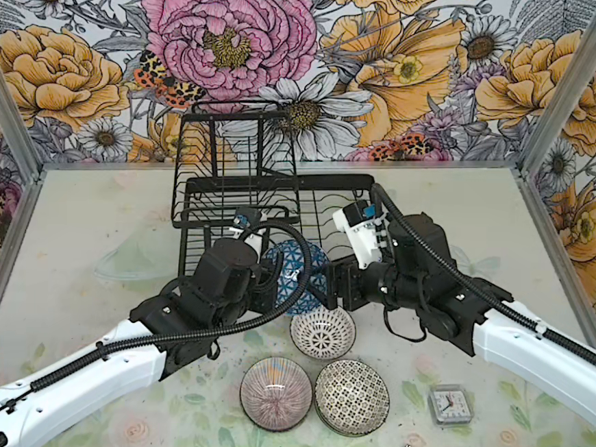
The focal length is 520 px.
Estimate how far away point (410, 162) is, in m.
1.286
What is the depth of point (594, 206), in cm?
104.8
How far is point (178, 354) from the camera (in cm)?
57.8
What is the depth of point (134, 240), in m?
1.110
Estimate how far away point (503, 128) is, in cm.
120.8
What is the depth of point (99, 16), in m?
0.986
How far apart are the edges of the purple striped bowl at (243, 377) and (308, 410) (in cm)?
11.6
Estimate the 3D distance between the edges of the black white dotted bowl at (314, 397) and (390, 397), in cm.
12.0
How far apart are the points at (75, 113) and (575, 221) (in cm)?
111.6
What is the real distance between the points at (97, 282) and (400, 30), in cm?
77.7
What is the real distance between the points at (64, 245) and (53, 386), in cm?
67.2
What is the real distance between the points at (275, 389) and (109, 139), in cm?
70.2
